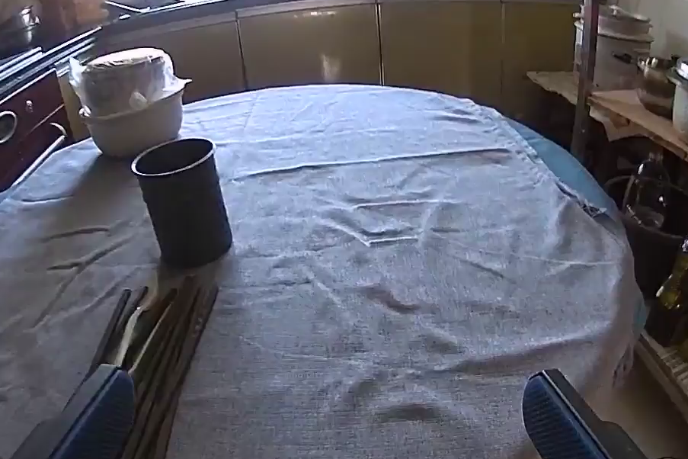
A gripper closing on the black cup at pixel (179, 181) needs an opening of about 7.1 centimetres.
